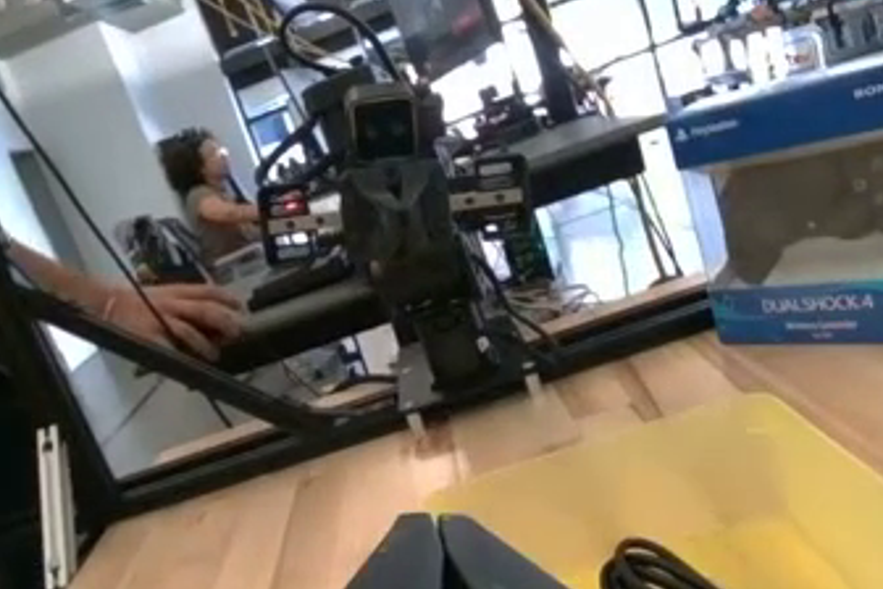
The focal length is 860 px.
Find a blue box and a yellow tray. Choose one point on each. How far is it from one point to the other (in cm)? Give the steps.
Blue box: pixel (826, 161), depth ~ 57.3 cm
Yellow tray: pixel (726, 482), depth ~ 44.6 cm
Gap in the image plane ~ 23.9 cm
Depth gap = 57.3 - 44.6 = 12.7 cm
Straight-line distance = sqrt(gap in the image plane**2 + depth gap**2) = sqrt(23.9**2 + 12.7**2) = 27.1 cm
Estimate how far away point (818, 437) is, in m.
0.373
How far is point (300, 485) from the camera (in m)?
0.728
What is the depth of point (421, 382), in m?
0.787
